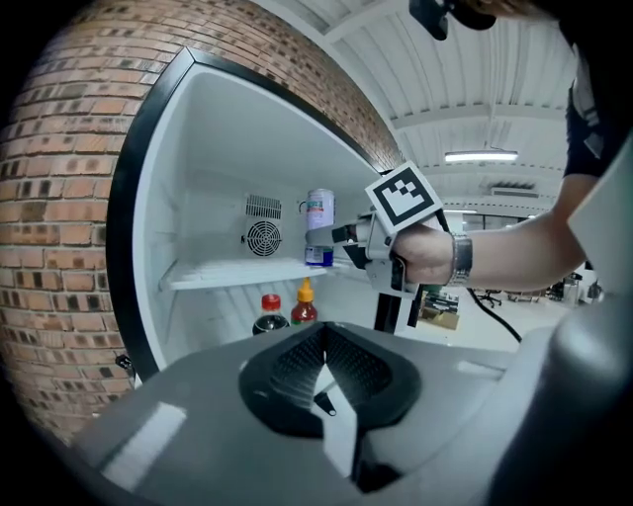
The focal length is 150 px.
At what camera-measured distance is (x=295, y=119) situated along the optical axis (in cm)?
14.4

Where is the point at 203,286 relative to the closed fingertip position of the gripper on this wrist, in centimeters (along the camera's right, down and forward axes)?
(-12.2, -1.8, 1.1)

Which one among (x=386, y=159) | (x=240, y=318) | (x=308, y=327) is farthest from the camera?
(x=386, y=159)

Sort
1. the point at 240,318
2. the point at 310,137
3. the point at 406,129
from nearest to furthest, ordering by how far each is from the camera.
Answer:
1. the point at 310,137
2. the point at 240,318
3. the point at 406,129

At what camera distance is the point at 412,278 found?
0.578 feet

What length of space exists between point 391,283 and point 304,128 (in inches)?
9.21

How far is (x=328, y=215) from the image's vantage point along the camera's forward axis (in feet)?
0.807

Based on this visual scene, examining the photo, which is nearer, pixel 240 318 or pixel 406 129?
pixel 240 318

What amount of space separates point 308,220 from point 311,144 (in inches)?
4.79

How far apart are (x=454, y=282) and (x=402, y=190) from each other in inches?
5.05

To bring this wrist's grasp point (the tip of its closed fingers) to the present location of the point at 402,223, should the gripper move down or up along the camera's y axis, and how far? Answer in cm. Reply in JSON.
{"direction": "up", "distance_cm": 8.2}

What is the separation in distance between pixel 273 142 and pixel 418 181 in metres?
0.201

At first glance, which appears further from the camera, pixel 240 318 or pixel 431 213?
pixel 240 318

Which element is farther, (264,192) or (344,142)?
(264,192)

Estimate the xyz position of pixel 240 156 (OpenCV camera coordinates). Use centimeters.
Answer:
(-13.4, -15.8, 20.9)

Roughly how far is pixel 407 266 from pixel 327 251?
12.5 centimetres

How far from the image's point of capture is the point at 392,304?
317 millimetres

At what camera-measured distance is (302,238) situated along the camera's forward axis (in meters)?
0.412

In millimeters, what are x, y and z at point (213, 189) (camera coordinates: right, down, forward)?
(-213, -121, 245)

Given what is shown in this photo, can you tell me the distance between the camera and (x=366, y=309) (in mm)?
339

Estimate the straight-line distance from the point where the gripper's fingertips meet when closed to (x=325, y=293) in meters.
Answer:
0.327

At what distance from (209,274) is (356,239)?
0.635 feet

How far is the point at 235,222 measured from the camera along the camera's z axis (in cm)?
28.6

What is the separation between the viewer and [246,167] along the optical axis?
24.9 centimetres

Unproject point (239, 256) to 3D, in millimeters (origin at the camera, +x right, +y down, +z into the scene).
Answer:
(-172, 14, 294)

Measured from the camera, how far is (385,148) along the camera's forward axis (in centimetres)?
131.4

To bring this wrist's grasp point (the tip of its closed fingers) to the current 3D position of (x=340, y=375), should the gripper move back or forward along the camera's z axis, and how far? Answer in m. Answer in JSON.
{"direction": "back", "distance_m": 0.025}
